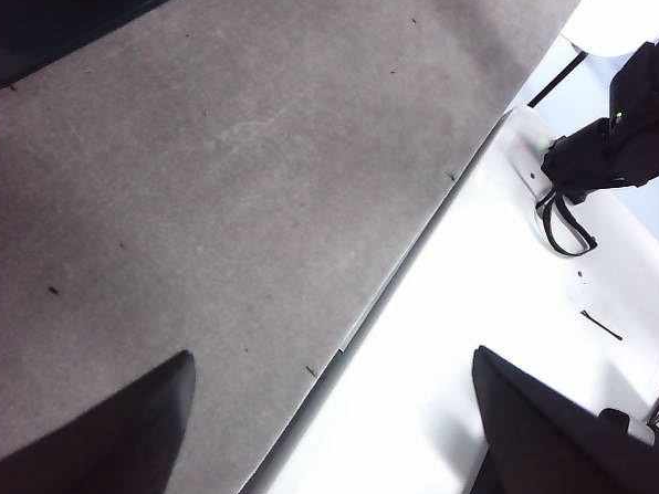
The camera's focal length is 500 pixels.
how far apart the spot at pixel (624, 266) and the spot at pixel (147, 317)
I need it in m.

0.471 m

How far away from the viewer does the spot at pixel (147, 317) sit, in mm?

293 mm

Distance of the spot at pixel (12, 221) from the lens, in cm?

27.5 cm

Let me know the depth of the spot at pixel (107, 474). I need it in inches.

3.3 in

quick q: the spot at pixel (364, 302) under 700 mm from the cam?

yes

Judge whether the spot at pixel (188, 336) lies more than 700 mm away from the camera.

no

